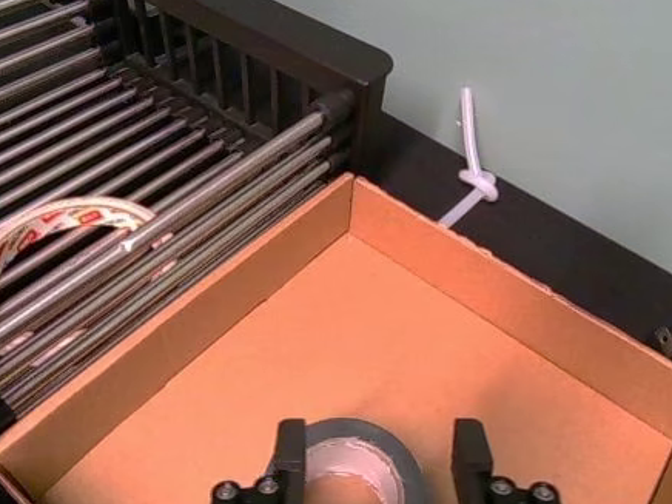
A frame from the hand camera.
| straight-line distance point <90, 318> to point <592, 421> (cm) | 21.2 |
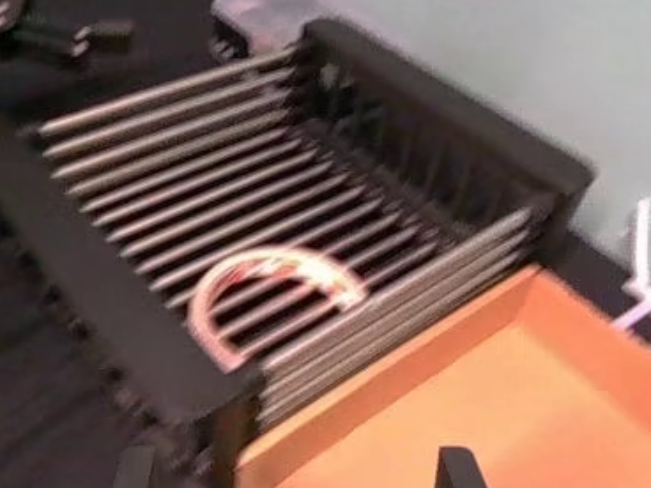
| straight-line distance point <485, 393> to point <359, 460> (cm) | 7.9 |
